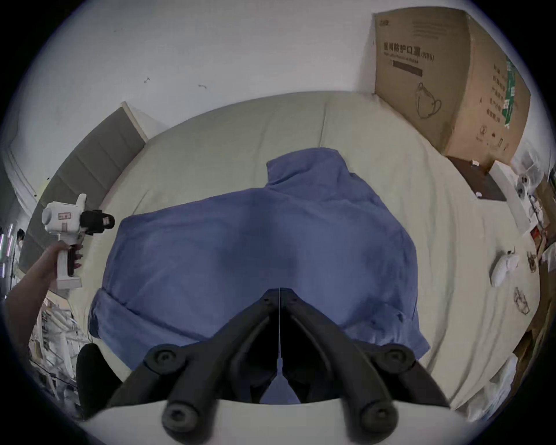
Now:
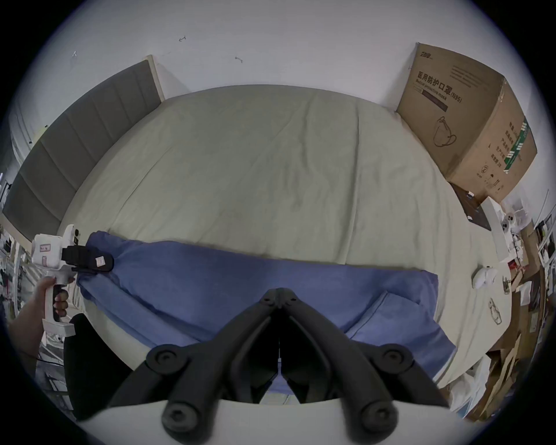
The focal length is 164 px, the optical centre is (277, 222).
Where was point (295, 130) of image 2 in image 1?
[251, 148]
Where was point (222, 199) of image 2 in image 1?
[178, 240]
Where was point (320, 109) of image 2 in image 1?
[283, 116]
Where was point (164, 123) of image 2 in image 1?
[145, 166]
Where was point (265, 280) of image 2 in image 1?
[208, 318]
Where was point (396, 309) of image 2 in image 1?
hidden
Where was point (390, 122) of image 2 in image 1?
[366, 107]
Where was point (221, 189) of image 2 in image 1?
[179, 229]
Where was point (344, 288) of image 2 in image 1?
hidden
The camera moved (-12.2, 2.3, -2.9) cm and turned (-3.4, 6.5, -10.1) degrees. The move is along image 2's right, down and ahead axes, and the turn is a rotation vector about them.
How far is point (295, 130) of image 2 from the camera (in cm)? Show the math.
In image 1: (251, 148)
Lens distortion: too large to triangulate
Depth by eye ≈ 40.6 cm
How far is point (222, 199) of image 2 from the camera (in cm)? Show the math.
In image 1: (178, 240)
Lens distortion: too large to triangulate
Depth by eye ≈ 28.4 cm
